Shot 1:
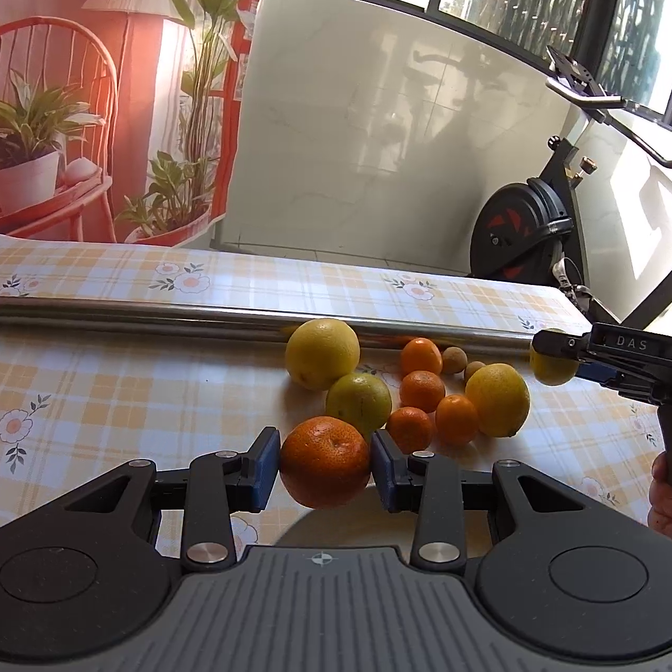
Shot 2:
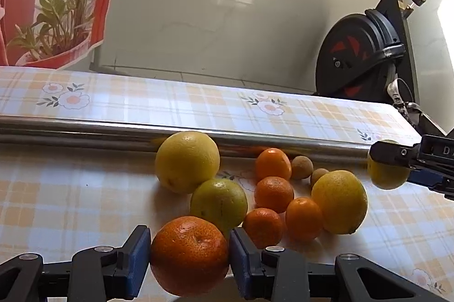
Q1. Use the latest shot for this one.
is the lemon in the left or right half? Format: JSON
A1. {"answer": "right"}

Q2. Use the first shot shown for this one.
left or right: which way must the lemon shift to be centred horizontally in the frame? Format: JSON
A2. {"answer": "left"}

